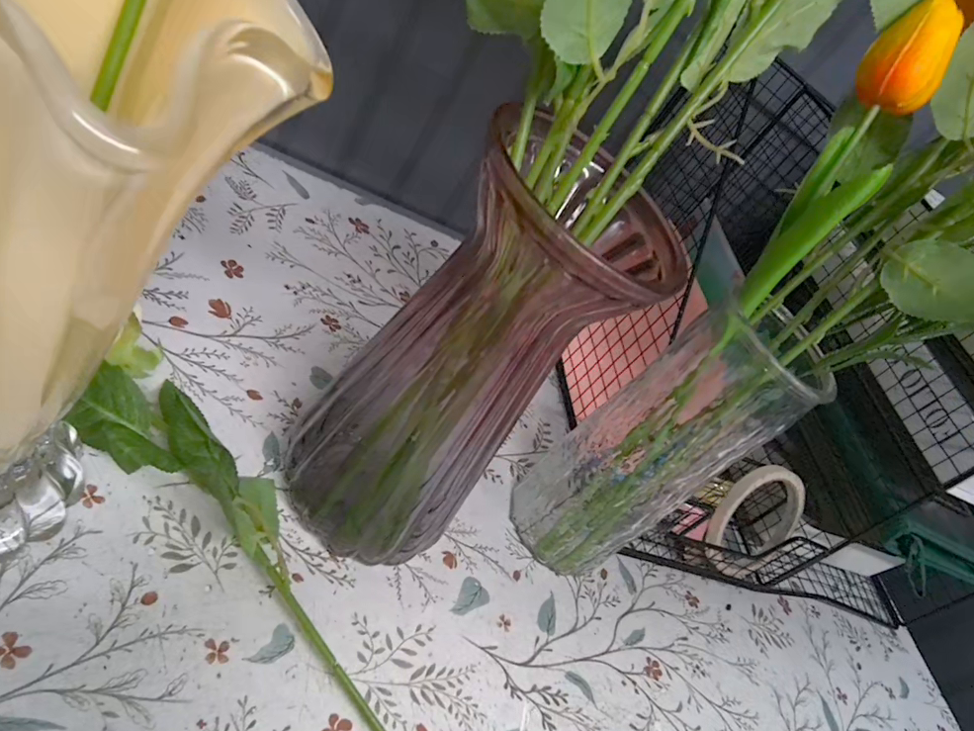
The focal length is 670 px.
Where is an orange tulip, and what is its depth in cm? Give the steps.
Pixel: (905, 64)
Edges: (884, 31), (943, 77)
Size in the image = √((943 - 884)² + (77 - 31)²) = 75 px
Actual size ≈ 3.3 cm
Depth = focal length × actual size / size in the image = 670 × 3.3 / 75 = 29.5 cm
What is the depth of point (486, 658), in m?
0.388
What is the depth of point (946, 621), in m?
0.675
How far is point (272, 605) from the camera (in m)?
0.336
